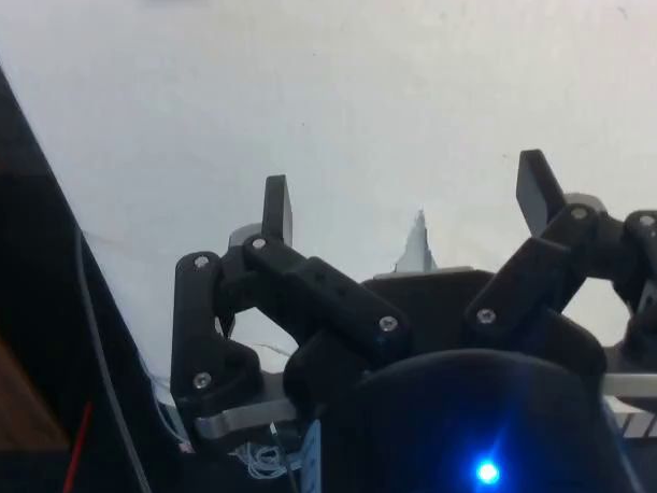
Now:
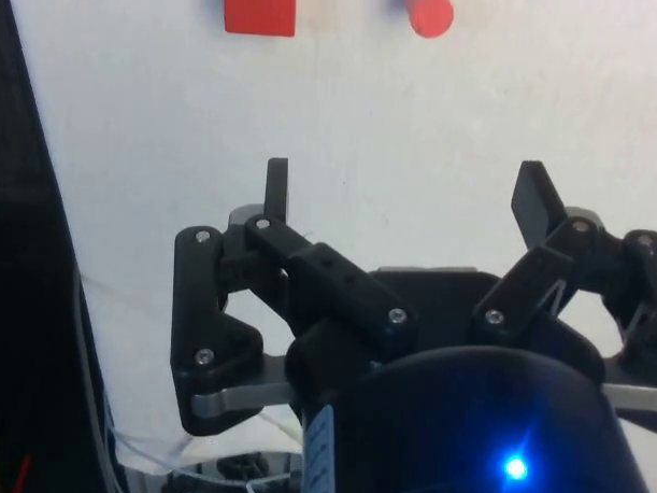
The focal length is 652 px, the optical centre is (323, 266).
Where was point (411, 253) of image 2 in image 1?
[382, 180]
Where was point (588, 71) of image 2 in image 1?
out of view
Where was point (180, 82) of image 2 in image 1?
[127, 42]
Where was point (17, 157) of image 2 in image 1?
hidden
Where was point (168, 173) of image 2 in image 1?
[137, 130]
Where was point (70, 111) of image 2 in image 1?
[37, 83]
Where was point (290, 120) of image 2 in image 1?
[238, 64]
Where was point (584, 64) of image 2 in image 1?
out of view
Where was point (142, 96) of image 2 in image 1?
[97, 60]
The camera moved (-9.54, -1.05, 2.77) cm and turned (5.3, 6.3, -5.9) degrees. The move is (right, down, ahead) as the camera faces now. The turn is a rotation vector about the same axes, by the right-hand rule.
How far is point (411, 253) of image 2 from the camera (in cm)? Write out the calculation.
Match in image 1: (382, 180)
Lens distortion: small
Without the rotation = (382, 180) rotated by (-5.3, -6.3, 5.9) degrees = (315, 244)
Disparity in x = 315 - 411 = -96 px
Pixels from centre = 315 - 323 = -8 px
Depth = (focal length * move right - pixels from centre * move ahead) / disparity = (652 * (-9.54) - (-8) * 2.77) / (-96) = (-6220.08 - (-22.16)) / (-96) = -6197.92 / (-96) = 64.6 cm
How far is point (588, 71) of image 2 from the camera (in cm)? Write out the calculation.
Match in image 1: out of view, so can't triangulate
Depth by eye ~ 52.9 cm
